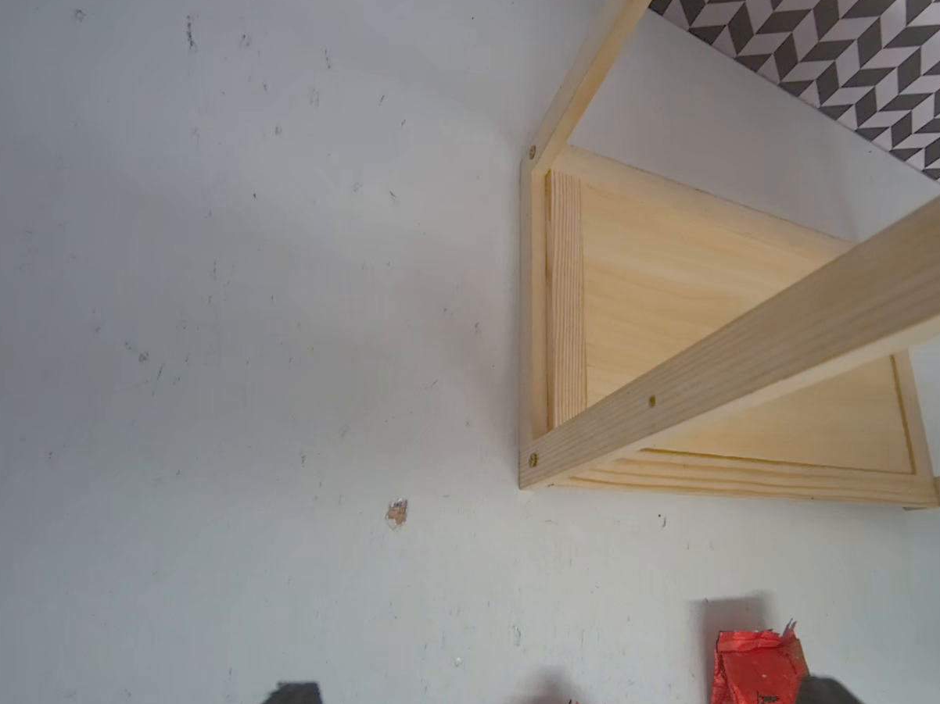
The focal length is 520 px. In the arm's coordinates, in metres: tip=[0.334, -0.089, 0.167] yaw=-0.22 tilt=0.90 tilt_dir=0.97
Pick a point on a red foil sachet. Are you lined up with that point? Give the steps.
Red foil sachet: at (757, 661)
Going straight down, the gripper lands at: (383, 637)
Error right in the image ≈ 0.192 m
Error up in the image ≈ -0.014 m
Image right, in the arm's axes = (cos(yaw), sin(yaw)) = (cos(-0.22), sin(-0.22)) = (0.976, -0.218)
Image up, in the arm's axes = (-sin(yaw), cos(yaw)) = (0.218, 0.976)
Move = error right · image right + error up · image up = 0.192 · (0.976, -0.218) + (-0.014) · (0.218, 0.976) = (0.184, -0.056) m
New position = tip + move = (0.334, -0.089) + (0.184, -0.056) = (0.518, -0.145) m
Length of the move = √(0.184² + (-0.056)²) = 0.192 m
Lined up (within 0.02 m)? 0.192 ≥ 0.02, so no
